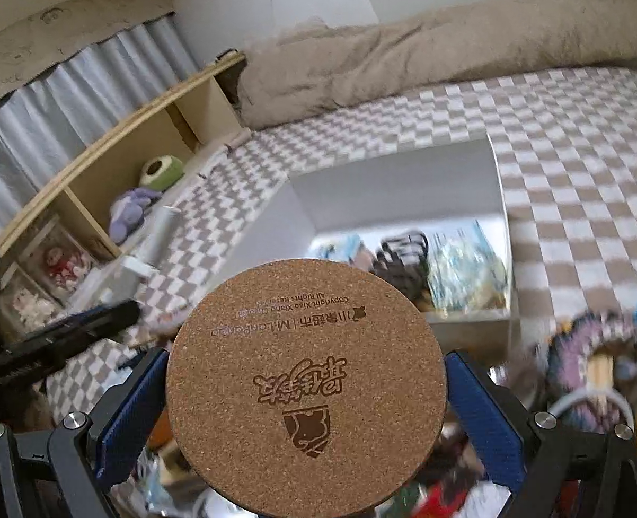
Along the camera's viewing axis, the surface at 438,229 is 0.418 m out.
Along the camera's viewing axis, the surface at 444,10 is 0.773 m out.
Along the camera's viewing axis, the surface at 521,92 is 0.601 m out.
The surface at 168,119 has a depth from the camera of 1.129 m.
